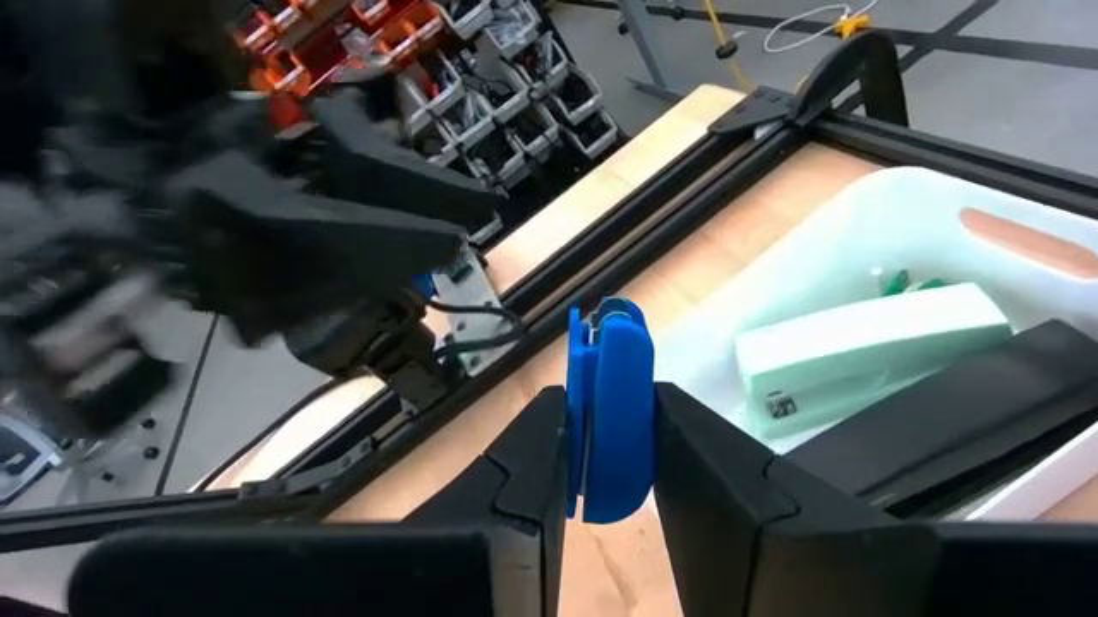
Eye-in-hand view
gripper opening for the small blue stapler remover near column 609, row 412: 15 millimetres
the small blue stapler remover near column 609, row 412 long side: 39 millimetres
farther from lens, the pale green stapler near column 868, row 343 or the small blue stapler remover near column 609, row 412: The pale green stapler
